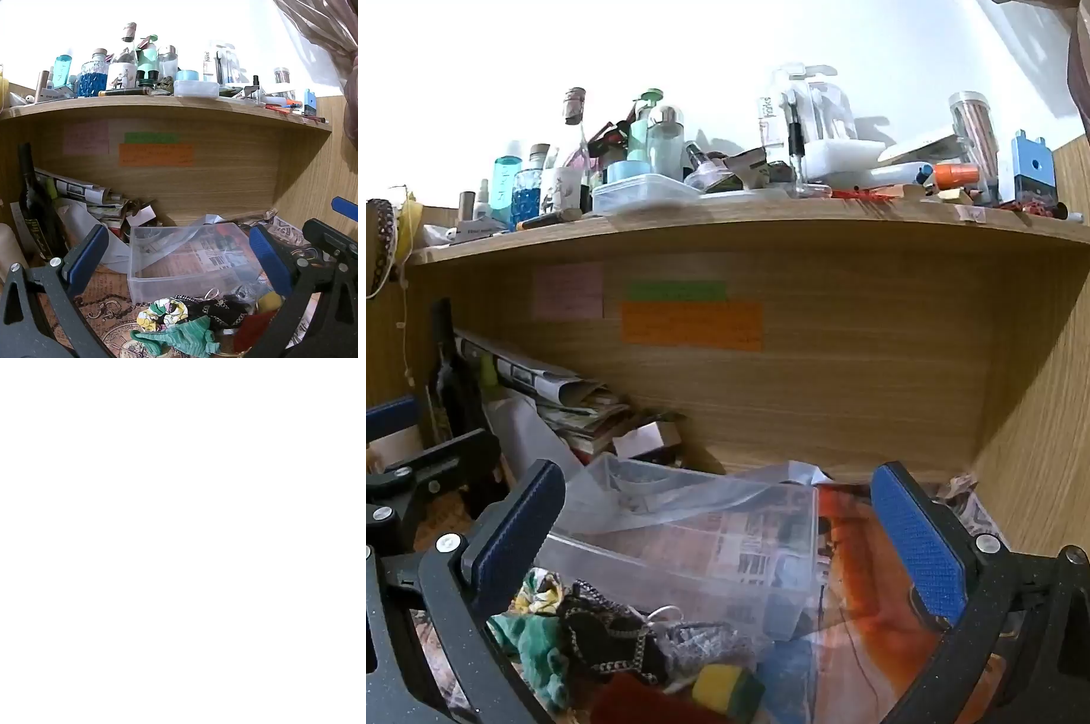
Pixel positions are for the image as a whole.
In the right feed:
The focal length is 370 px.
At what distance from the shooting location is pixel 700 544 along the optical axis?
14.78 inches

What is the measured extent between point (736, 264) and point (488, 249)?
0.981ft

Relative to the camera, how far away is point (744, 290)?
463mm

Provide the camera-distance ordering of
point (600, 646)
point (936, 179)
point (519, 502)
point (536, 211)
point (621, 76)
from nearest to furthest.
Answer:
point (519, 502) < point (600, 646) < point (936, 179) < point (536, 211) < point (621, 76)

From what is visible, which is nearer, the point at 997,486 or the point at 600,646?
the point at 600,646

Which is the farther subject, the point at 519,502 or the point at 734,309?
the point at 734,309

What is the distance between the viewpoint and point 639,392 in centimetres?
53.3

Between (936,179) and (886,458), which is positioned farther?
(886,458)

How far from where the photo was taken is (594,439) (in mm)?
447

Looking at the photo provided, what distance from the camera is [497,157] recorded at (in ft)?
1.26

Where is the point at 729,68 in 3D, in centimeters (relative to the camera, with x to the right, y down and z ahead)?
(0.7, -43.1, 40.8)

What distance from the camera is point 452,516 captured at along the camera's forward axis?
1.190ft

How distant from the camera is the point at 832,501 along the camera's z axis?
462 mm

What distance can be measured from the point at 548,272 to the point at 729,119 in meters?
0.37

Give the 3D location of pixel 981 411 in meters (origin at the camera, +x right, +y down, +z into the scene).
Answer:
(0.346, 0.067, 0.408)

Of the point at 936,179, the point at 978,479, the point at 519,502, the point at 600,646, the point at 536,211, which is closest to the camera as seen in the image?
the point at 519,502

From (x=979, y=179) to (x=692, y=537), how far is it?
17.99 inches

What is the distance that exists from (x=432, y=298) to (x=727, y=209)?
18.44 inches

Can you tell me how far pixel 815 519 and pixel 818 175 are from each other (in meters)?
0.30

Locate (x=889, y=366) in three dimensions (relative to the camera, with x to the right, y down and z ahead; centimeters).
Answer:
(20.8, 0.7, 43.6)

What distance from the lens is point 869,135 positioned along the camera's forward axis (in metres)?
0.39

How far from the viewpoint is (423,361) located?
15.58 inches

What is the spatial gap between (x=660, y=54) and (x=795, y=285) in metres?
0.44
